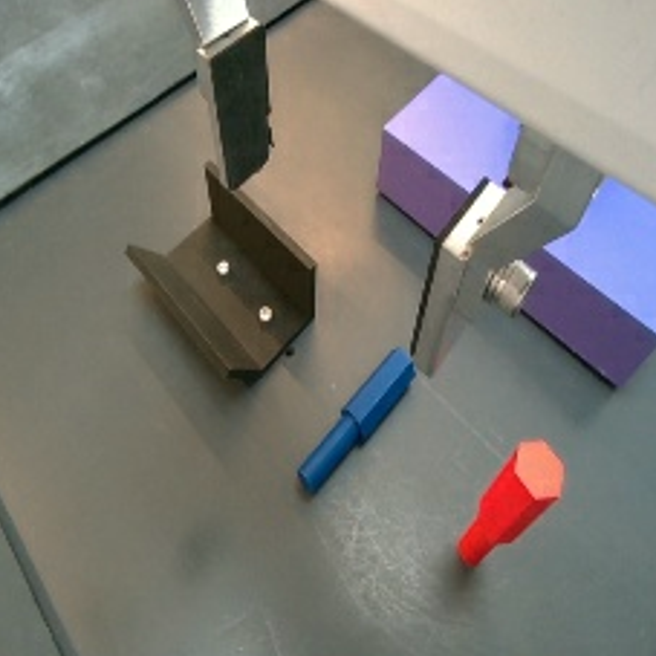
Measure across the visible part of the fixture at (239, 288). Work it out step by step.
Real span ≈ 12.0 cm
Opposite edges: (189, 236), (291, 343)
Apparent span = sqrt((291 - 189)^2 + (343 - 236)^2) = 148 px
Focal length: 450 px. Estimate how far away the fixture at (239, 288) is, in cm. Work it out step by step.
Depth = focal length * real span / apparent span = 450 * 12.0 / 148 = 36.5 cm
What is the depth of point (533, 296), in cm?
34.4
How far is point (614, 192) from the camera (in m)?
0.343
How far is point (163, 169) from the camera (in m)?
0.436
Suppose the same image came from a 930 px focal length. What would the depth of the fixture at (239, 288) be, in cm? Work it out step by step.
Depth = focal length * real span / apparent span = 930 * 12.0 / 148 = 75.4 cm
